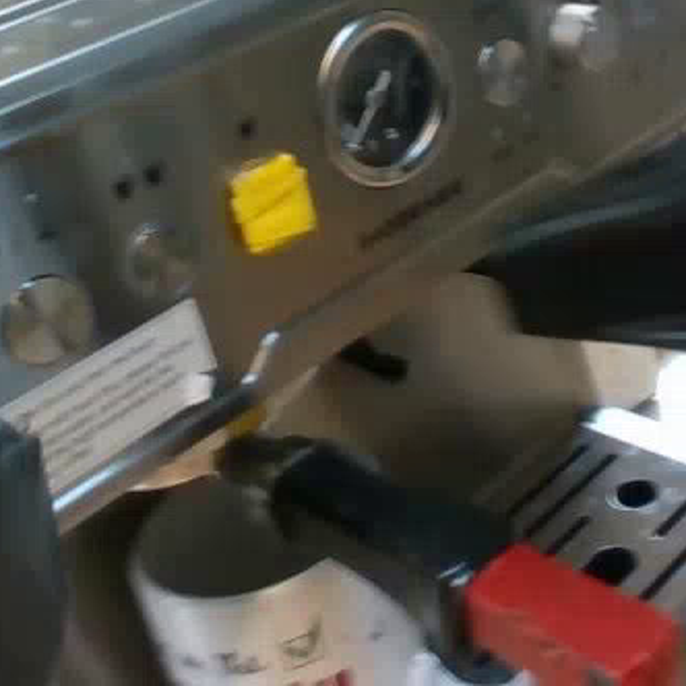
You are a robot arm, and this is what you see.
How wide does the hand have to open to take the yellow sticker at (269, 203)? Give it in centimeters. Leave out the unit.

2.2

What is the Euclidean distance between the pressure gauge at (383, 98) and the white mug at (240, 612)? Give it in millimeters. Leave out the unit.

158

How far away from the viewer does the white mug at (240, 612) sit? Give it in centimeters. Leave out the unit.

36.7

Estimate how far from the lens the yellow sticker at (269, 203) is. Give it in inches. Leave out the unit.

11.8

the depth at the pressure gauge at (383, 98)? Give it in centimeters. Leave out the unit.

32.4

